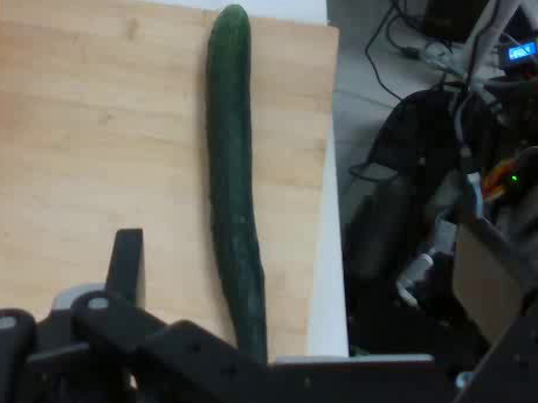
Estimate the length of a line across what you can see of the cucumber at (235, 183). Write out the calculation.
True size ≈ 3.4 cm
Endpoints: (209, 185), (252, 183)
Apparent size = √((252 − 209)² + (185 − 183)²) = 43 px
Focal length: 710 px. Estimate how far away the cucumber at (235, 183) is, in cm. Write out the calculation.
Depth = focal length × true size / apparent size = 710 × 3.4 / 43 = 56.1 cm
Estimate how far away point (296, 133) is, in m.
0.611
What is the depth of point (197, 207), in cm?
57.8
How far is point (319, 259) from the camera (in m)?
0.567
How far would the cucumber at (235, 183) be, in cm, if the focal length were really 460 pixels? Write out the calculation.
Depth = focal length × true size / apparent size = 460 × 3.4 / 43 = 36.4 cm
